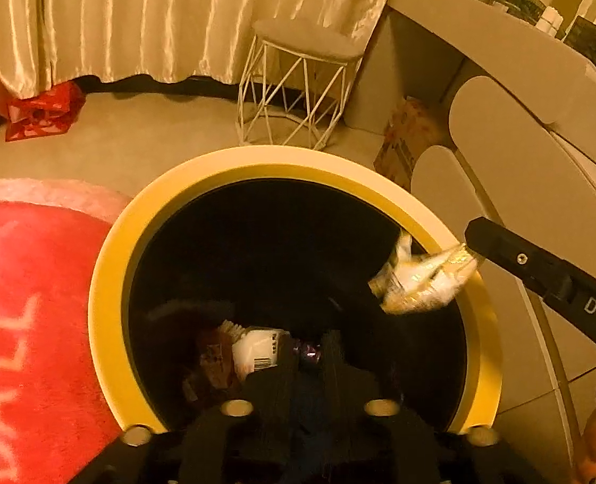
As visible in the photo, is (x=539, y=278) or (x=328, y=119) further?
(x=328, y=119)

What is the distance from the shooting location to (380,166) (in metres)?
1.195

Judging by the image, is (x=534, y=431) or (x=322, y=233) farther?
(x=534, y=431)

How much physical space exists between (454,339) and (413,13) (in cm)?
99.9

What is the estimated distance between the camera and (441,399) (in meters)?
0.198

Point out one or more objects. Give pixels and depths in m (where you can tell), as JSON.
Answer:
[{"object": "blue glove", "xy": [307, 430]}, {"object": "grey rounded dresser", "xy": [535, 106], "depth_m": 0.398}, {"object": "white wire stool", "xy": [301, 79]}]

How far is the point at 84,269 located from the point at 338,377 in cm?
18.6

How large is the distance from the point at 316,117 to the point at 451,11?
755mm

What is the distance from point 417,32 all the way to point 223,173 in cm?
123.1

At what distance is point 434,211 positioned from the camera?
0.680 metres

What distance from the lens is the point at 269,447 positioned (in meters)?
0.065

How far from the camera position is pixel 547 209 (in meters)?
0.384

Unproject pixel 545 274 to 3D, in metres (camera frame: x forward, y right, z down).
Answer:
(0.104, 0.100, 0.011)

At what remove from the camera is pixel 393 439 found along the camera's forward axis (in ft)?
0.205

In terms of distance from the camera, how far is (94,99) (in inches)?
44.48

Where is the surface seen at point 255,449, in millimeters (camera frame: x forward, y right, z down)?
(65, -10, 48)

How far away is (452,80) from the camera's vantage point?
1.183 meters

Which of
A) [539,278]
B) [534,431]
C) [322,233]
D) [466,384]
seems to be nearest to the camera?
[539,278]
